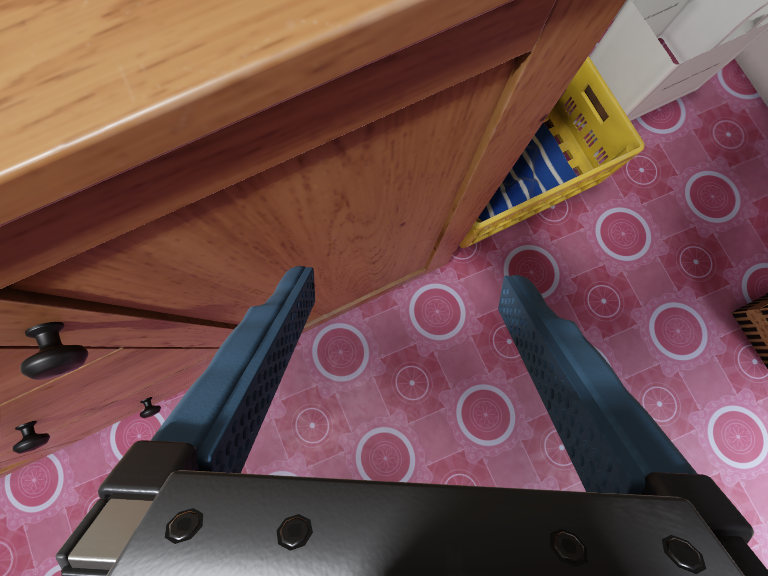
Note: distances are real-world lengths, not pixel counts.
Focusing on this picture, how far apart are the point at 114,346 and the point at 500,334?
2.490 feet

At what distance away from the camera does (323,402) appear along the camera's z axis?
88.1cm

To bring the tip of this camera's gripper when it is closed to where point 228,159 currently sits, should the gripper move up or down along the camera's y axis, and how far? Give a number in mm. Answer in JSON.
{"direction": "up", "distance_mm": 60}

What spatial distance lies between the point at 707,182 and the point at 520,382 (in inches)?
27.15

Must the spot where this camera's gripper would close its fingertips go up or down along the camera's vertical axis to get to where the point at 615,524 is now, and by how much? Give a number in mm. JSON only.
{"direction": "down", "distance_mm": 33}

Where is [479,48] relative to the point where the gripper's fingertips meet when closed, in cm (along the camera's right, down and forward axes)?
(3.7, -11.7, 2.0)

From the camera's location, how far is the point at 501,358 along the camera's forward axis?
2.926ft

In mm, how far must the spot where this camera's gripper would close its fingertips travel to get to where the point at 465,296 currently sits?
770

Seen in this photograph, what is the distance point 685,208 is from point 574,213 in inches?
10.74

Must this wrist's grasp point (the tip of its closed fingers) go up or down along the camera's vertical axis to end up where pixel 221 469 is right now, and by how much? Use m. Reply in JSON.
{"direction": "down", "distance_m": 0.037}

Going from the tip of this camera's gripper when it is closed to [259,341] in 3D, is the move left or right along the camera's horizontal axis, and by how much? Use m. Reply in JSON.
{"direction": "left", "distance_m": 0.046}

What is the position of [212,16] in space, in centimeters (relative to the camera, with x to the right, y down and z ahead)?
(-5.6, -8.9, 12.6)

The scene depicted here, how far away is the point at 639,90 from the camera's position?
849mm

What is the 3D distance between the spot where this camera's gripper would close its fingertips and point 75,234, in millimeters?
157

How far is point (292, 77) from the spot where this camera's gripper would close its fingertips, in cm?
9.2

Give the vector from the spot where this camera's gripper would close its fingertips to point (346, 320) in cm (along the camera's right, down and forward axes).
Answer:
(-9.9, 7.7, 74.2)

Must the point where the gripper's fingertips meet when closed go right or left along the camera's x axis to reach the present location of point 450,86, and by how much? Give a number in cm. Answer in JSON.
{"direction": "right", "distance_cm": 2.6}

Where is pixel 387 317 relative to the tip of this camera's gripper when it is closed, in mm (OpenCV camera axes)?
(-2, 70, 742)

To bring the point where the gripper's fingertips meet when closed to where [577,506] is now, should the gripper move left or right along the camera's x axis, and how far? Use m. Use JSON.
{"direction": "right", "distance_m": 0.018}

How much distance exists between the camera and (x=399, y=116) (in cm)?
22.6
